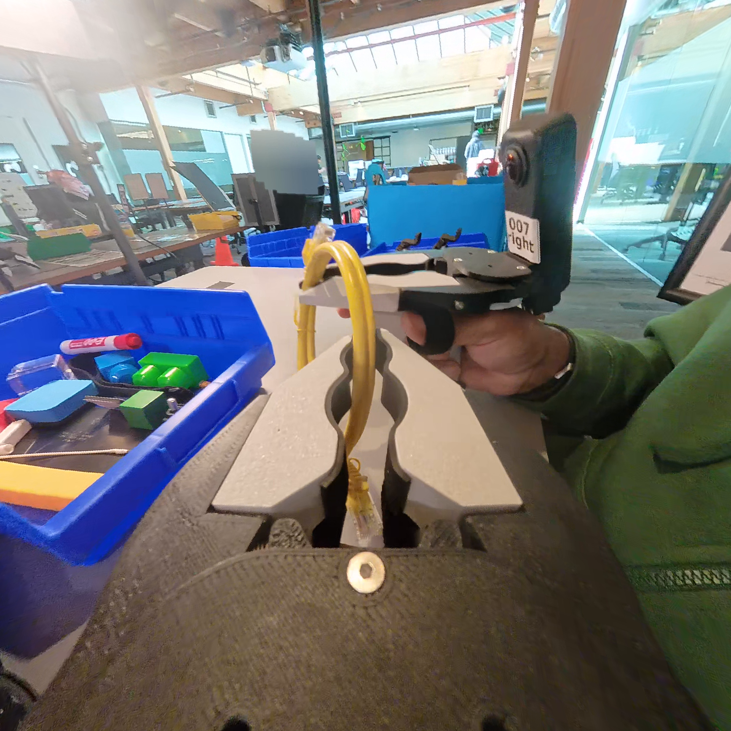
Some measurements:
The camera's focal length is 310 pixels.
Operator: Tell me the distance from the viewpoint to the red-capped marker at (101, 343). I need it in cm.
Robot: 34.5 cm
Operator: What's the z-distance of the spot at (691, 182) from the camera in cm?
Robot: 309.1 cm
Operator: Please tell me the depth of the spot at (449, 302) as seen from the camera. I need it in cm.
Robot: 18.5 cm
